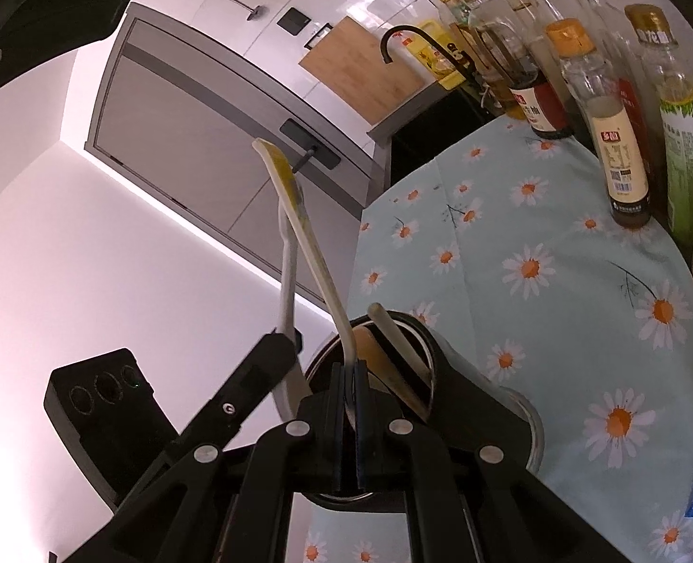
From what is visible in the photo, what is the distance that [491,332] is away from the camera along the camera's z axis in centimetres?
27.1

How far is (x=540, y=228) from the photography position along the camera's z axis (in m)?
0.283

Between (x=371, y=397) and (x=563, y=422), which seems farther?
(x=563, y=422)

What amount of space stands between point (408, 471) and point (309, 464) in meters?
0.026

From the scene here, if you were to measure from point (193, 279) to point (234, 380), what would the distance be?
1495 mm

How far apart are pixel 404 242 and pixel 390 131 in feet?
2.146

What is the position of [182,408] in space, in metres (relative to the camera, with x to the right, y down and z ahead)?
(-0.762, 0.574, 1.108)

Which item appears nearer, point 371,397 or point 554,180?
point 371,397

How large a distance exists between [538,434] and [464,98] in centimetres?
96.0

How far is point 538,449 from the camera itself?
164 mm

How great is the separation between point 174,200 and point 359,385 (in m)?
1.643

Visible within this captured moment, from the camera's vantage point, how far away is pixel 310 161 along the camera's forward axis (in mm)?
1156

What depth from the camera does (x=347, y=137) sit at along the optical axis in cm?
104.8

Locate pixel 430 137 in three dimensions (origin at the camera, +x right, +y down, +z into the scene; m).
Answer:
(0.286, -0.497, 0.893)

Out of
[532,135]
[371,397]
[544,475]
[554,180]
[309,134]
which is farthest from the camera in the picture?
[309,134]

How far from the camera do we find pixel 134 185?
4.125 ft

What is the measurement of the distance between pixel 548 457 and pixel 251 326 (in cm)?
155.6

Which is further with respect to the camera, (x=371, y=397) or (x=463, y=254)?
(x=463, y=254)

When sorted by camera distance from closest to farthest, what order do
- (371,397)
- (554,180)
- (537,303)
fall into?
(371,397) → (537,303) → (554,180)

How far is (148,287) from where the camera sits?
1203mm

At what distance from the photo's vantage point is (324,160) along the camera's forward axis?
1137 mm

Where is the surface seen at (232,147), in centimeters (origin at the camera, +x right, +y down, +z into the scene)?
(-49.7, -59.6, 112.4)

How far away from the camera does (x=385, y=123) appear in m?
0.947
